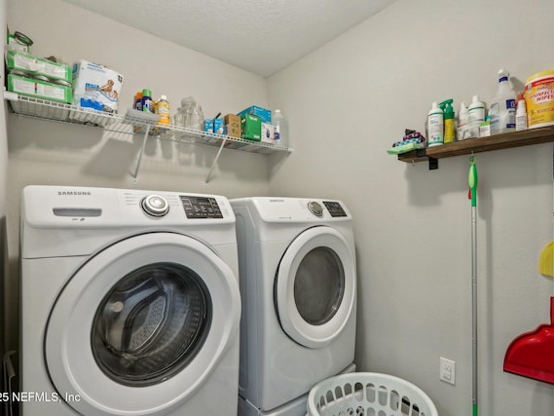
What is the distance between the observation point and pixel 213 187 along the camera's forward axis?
86.4 inches

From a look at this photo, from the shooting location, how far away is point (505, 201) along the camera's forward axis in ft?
4.09

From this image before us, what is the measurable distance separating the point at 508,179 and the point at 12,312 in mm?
2307

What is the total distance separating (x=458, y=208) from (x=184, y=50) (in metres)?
1.94

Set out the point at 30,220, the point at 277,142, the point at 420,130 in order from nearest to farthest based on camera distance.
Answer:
the point at 30,220 < the point at 420,130 < the point at 277,142

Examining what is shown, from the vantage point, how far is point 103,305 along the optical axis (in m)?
1.04

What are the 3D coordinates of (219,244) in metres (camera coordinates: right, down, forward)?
(-0.23, 0.14, 1.22)

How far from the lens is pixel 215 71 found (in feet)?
7.30

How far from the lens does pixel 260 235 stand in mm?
1343

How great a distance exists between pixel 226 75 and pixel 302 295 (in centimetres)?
170

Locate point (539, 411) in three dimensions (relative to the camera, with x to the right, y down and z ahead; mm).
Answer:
(1010, 781, 1144)

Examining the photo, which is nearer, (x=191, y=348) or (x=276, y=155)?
(x=191, y=348)

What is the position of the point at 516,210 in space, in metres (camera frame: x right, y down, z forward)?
(0.98, 0.01, 1.22)

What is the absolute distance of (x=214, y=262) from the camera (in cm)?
117

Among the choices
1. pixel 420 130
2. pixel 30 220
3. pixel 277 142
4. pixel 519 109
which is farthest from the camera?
pixel 277 142

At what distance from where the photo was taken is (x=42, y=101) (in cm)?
135

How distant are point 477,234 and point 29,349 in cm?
167

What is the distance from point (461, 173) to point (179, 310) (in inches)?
54.0

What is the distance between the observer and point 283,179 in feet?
7.73

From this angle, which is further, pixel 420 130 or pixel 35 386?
pixel 420 130

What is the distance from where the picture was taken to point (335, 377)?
1539 mm

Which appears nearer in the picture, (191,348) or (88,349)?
(88,349)

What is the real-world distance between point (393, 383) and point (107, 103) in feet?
6.48
